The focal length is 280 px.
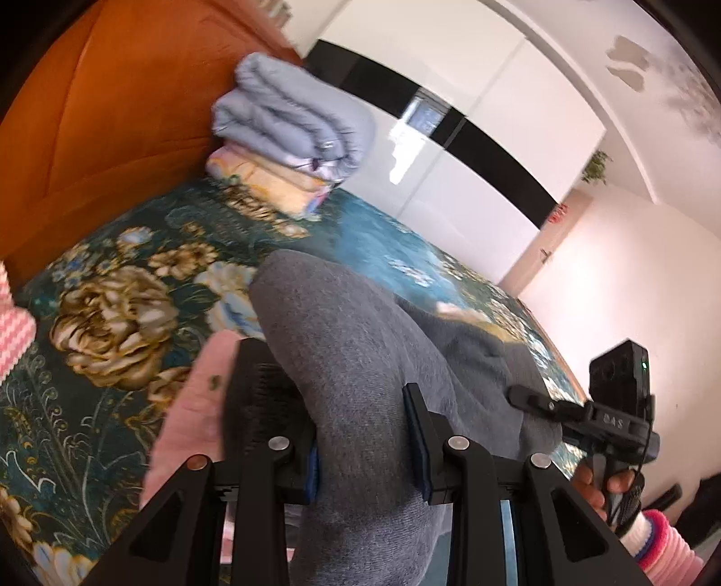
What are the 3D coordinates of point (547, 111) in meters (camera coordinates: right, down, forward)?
(1.308, -1.444, 1.247)

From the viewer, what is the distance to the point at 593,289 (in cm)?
211.0

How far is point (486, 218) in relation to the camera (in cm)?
182.5

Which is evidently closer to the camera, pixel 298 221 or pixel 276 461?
pixel 276 461

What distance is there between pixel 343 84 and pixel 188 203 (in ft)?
4.28

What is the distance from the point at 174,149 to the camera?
0.46 meters

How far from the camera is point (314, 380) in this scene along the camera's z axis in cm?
9.6

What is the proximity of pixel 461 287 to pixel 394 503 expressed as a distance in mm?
1153

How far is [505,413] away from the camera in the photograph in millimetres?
188

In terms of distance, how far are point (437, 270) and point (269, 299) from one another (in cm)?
109.3

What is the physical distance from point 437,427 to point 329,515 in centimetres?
4.9

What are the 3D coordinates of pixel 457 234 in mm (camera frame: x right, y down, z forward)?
(672, -571, 1902)

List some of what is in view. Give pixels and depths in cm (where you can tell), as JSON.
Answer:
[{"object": "floral teal bedspread", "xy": [113, 307]}, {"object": "pink checked cloth", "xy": [13, 328]}, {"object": "folded grey knit garment", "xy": [355, 361], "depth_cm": 10.5}]

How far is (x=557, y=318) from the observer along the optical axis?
8.067 feet

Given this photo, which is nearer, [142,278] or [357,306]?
[357,306]

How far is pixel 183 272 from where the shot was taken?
1.362ft

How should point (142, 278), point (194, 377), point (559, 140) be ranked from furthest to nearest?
point (559, 140), point (142, 278), point (194, 377)

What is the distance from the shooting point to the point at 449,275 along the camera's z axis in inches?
47.21
